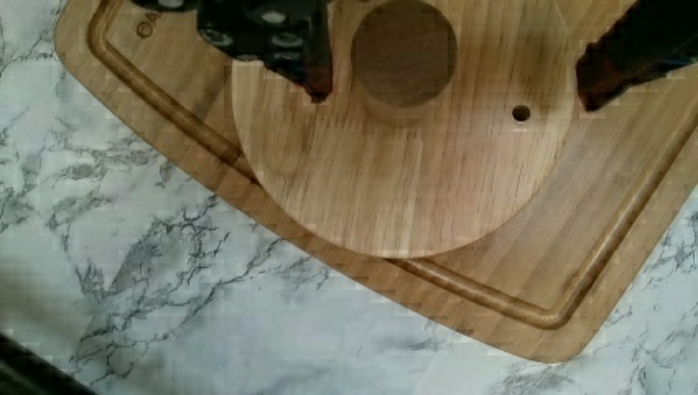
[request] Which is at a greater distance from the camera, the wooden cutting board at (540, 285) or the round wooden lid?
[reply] the wooden cutting board
